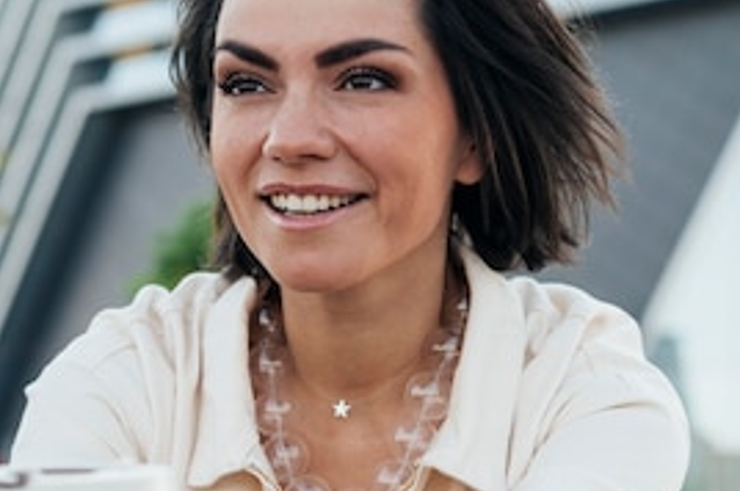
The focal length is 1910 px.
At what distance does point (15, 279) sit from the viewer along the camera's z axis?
129 feet

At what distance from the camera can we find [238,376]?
6.11ft

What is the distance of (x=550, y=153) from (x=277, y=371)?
39 cm

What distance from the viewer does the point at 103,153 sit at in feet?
129

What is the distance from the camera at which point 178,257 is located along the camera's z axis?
959 centimetres

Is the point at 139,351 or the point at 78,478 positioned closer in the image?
the point at 78,478

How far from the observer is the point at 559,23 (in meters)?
2.08

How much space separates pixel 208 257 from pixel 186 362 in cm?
47

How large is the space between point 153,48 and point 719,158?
39.7 feet

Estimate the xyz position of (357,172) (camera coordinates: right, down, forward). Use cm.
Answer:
(-1, -7, 173)

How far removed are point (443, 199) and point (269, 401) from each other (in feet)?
0.92

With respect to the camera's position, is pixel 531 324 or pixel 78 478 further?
pixel 531 324

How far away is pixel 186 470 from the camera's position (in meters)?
1.82

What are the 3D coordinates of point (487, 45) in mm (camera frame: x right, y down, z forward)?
(119, -203, 1966)

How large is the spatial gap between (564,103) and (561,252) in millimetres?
212

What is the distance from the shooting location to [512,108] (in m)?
2.03

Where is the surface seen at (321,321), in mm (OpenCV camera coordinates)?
(-49, 78, 1949)

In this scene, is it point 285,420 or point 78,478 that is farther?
point 285,420

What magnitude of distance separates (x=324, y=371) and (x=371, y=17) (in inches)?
15.5

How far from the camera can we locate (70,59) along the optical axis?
3793 cm

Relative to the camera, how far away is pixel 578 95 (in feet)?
6.96
